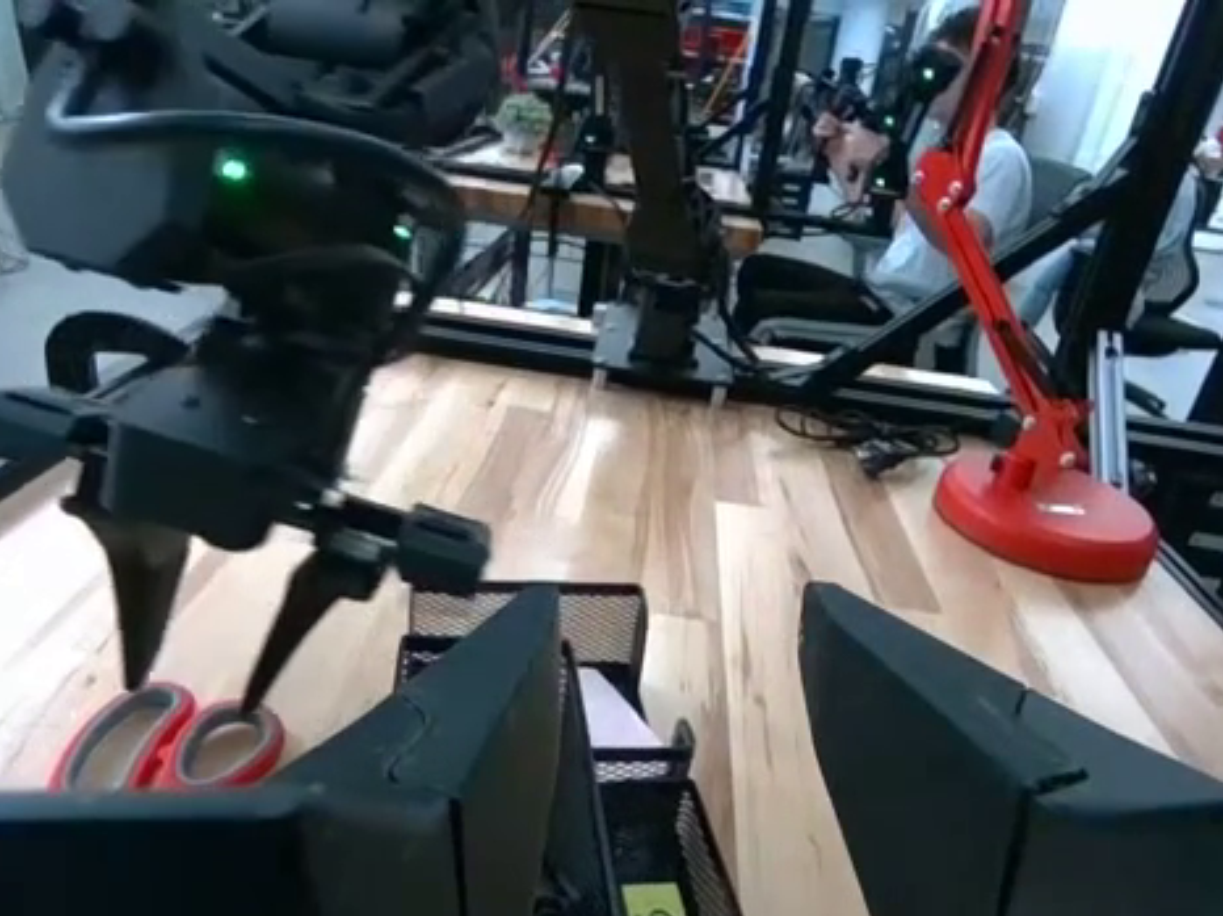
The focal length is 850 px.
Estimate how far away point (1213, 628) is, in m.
0.520
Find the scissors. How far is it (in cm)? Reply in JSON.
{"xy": [153, 744], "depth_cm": 32.9}
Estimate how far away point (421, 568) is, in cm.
31.0
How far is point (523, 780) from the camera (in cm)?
7.8
